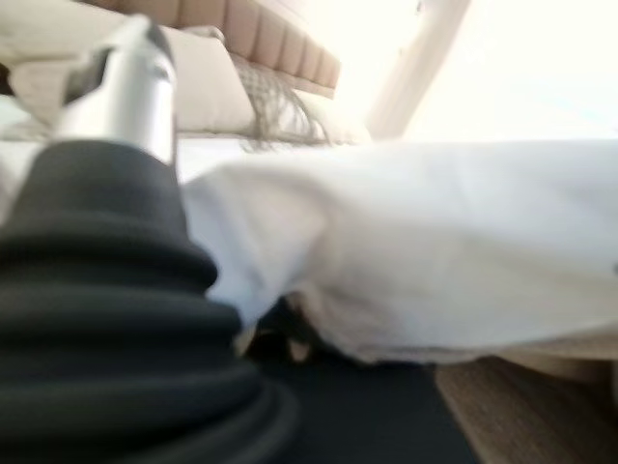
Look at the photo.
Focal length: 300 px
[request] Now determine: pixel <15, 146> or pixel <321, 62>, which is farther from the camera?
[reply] My answer is pixel <321, 62>.
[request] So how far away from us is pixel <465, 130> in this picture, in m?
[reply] The depth is 2.75 m.
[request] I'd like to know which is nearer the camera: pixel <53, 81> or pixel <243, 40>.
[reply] Pixel <53, 81> is closer to the camera.
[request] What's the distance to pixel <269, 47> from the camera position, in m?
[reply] I'd say 1.36 m.
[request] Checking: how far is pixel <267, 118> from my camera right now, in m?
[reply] About 1.02 m.
